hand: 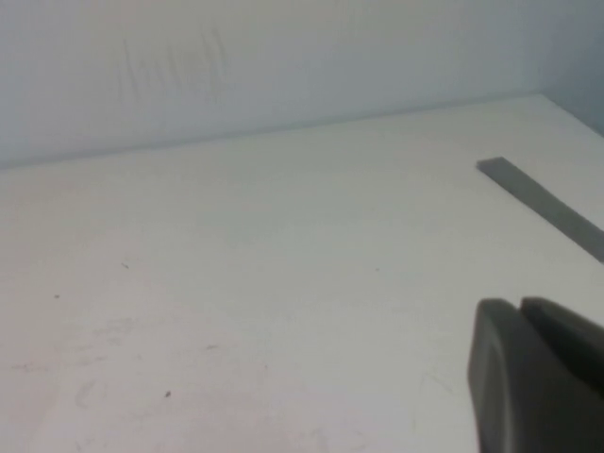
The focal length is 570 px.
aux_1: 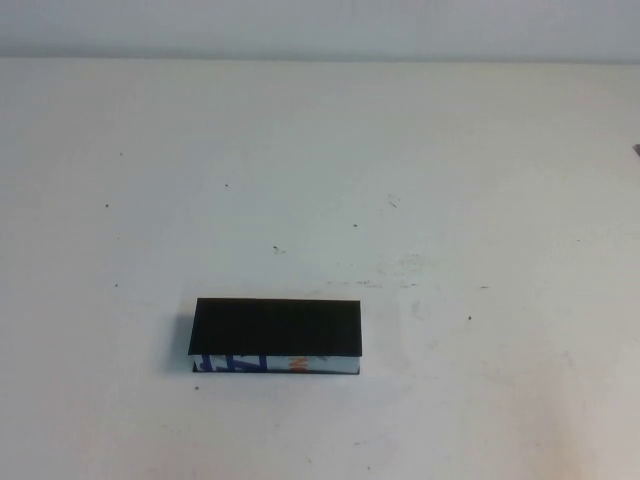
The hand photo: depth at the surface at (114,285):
44.6 centimeters
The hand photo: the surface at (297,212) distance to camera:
52.3 centimeters
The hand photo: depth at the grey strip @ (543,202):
49.7 centimeters
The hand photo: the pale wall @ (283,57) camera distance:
62.0 centimeters
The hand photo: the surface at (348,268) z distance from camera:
44.0 centimeters
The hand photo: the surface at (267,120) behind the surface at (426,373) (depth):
31.6 centimeters
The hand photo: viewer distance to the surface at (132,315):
41.1 centimeters
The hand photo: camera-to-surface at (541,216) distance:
48.1 centimeters
